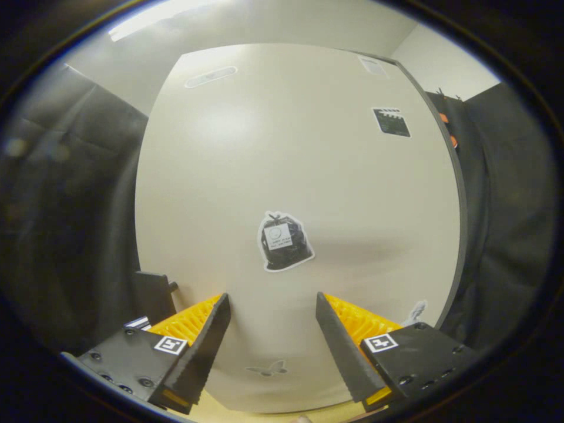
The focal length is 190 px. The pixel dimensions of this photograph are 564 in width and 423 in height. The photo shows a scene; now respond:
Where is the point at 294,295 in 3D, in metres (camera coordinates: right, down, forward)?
(0.011, 0.087, 0.158)

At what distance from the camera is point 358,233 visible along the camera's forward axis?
16.1cm

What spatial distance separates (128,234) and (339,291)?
30.70 inches

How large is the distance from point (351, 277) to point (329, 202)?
0.079m

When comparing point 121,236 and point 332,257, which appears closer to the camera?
point 332,257

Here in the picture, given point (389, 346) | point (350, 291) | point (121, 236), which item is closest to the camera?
point (389, 346)

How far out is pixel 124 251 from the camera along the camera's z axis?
54.5 centimetres

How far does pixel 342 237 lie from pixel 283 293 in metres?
0.078

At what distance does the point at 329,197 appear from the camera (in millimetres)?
167

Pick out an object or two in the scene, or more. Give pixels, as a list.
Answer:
- shoe cabinet door (296, 175)
- faint butterfly (268, 372)

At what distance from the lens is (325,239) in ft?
0.534

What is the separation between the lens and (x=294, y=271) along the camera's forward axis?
0.529 feet

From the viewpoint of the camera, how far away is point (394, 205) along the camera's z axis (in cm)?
16.1

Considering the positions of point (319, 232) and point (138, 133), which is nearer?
point (319, 232)

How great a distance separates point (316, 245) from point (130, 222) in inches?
30.24

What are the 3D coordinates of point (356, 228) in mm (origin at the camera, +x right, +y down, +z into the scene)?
(66, 17, 162)

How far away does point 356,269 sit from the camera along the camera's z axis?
0.157 meters

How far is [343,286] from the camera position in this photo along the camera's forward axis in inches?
6.13
